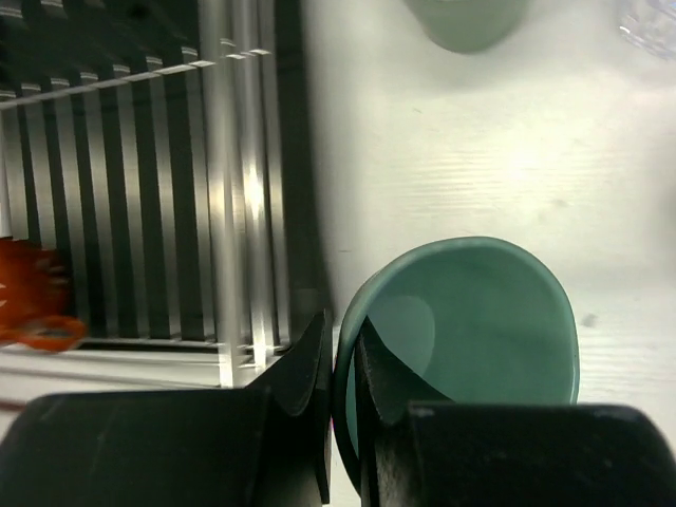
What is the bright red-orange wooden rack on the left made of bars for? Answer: The rack with bars is not red-orange or wooden; it is silvery and looks like metal.
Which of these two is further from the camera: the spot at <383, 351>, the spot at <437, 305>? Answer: The spot at <437, 305>
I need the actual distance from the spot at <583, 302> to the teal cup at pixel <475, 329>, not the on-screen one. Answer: 15.2 cm
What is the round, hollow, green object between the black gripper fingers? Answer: It is a green cup.
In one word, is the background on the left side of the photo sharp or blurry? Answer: Blurry
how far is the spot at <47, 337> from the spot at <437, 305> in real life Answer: 28.9 cm
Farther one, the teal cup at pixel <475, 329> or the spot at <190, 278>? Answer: The spot at <190, 278>
